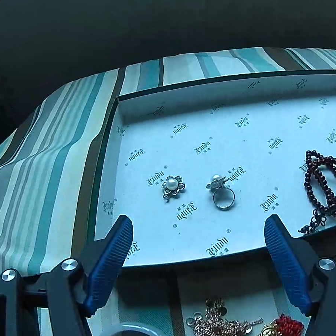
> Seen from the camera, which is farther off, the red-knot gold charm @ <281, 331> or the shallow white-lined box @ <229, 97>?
The shallow white-lined box.
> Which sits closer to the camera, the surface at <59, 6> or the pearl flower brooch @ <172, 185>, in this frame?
The pearl flower brooch @ <172, 185>.
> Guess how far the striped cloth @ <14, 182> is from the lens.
About 26.9 cm.
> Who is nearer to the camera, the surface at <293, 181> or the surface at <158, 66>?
The surface at <293, 181>.
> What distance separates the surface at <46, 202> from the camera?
About 23.5 cm.
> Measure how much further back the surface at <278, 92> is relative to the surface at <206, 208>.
About 7.6 cm.
